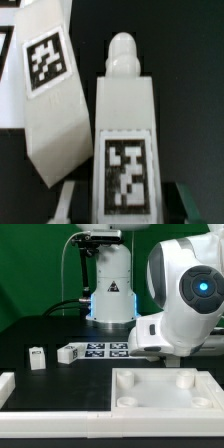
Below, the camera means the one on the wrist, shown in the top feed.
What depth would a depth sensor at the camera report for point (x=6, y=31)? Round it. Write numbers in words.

Fourteen centimetres

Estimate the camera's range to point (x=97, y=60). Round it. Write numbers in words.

Thirteen centimetres

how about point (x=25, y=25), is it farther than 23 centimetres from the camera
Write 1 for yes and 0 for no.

0

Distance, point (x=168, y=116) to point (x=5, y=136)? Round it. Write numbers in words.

Twelve centimetres

